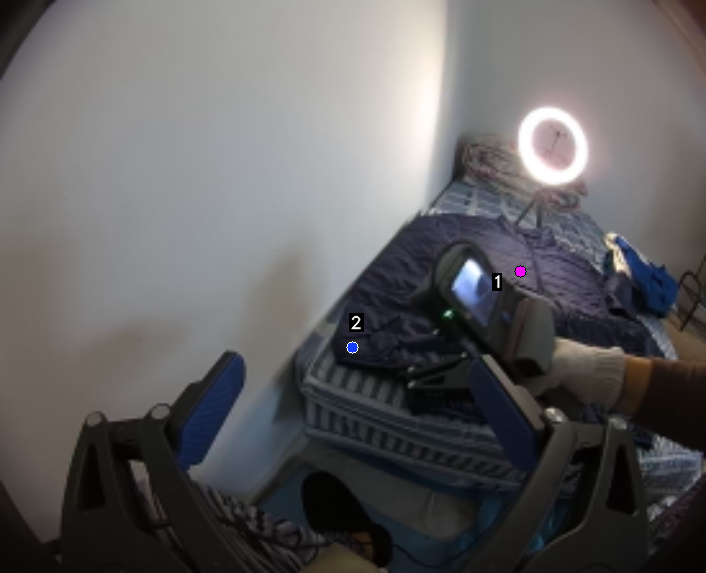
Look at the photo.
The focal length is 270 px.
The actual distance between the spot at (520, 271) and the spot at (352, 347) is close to 48.1 centimeters.
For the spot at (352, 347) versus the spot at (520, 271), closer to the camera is the spot at (352, 347).
